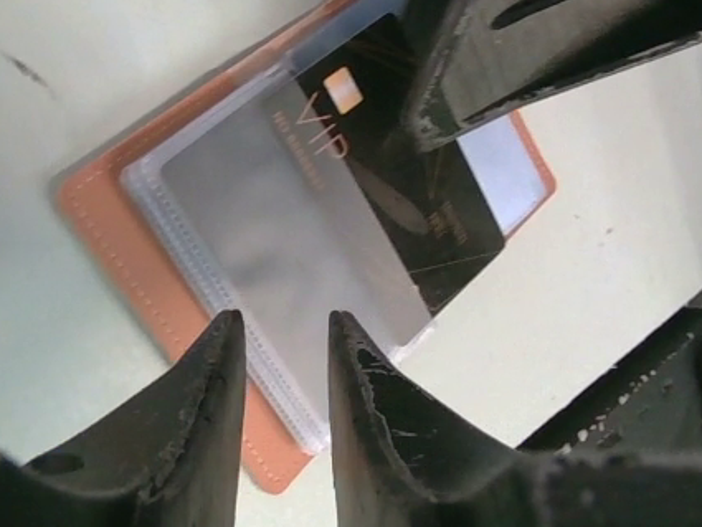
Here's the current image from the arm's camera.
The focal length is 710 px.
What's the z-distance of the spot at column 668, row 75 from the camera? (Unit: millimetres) 355 mm
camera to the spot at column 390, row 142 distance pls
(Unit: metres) 0.213 m
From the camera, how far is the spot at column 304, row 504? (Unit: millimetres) 208 mm
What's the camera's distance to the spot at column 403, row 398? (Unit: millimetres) 97 mm
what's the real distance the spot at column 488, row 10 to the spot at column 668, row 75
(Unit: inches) 8.5 in
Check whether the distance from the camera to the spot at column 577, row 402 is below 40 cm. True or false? true
